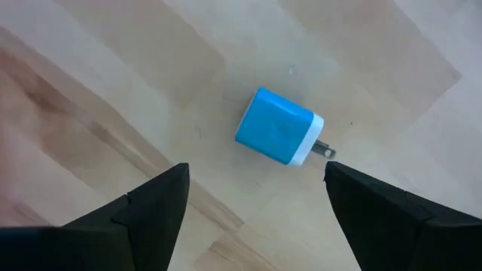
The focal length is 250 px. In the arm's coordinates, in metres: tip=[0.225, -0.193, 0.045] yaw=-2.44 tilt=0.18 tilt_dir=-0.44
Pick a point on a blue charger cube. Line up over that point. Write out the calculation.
Blue charger cube: pixel (280, 128)
Spot straight below the gripper: (263, 157)
Gap right in the picture ~ 0.008 m
Gap up in the picture ~ 0.018 m
Picture right, in the arm's axes = (cos(yaw), sin(yaw)) = (cos(-2.44), sin(-2.44)) = (-0.764, -0.645)
Picture up, in the arm's axes = (-sin(yaw), cos(yaw)) = (0.645, -0.764)
Move = gap right * picture right + gap up * picture up = 0.008 * (-0.764, -0.645) + 0.018 * (0.645, -0.764) = (0.005, -0.019) m
New position = tip + move = (0.225, -0.193) + (0.005, -0.019) = (0.230, -0.212) m
Distance to move = sqrt(0.005**2 + (-0.019)**2) = 0.01965 m
Lined up already (within 0.02 m)? 0.01965 < 0.02, so yes
